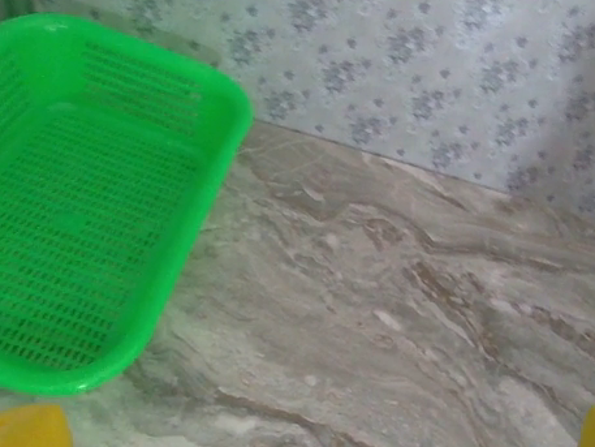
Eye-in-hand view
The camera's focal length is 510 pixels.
Looking through the camera, the spot at (445, 7) is about 539 mm away.
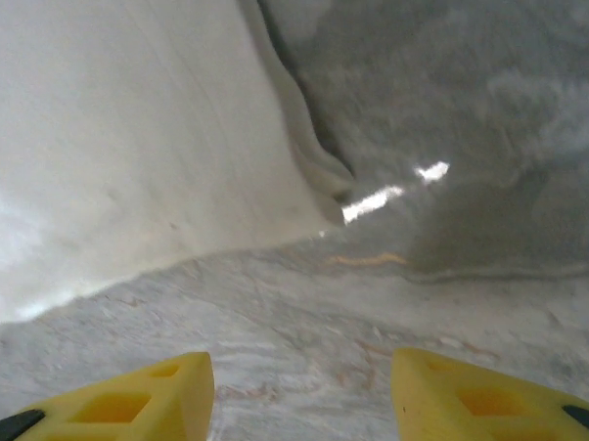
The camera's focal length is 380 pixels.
Looking through the camera, the spot at (443, 290) is about 94 mm away.
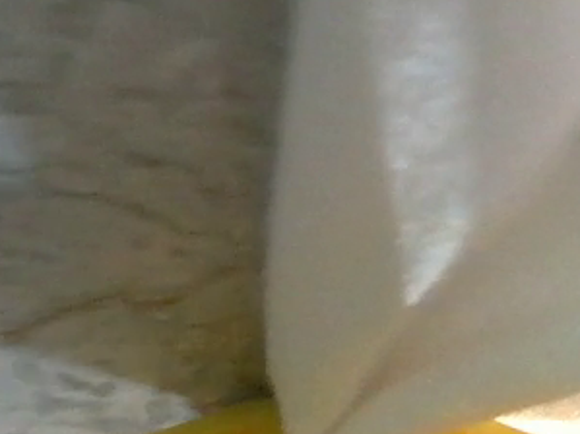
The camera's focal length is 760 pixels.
Looking through the camera, the spot at (485, 117) is about 61 mm away.
